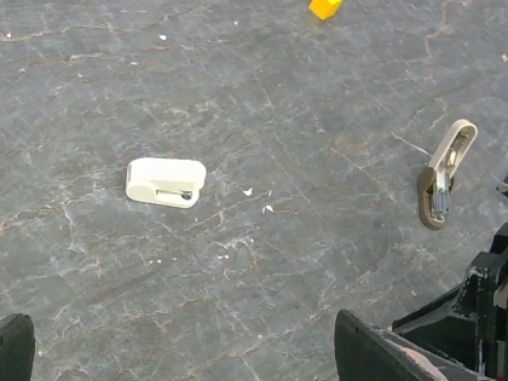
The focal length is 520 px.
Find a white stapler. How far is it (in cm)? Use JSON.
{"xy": [163, 180], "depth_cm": 43.9}
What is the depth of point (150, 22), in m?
0.563
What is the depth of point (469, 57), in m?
0.695
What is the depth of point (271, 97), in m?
0.560
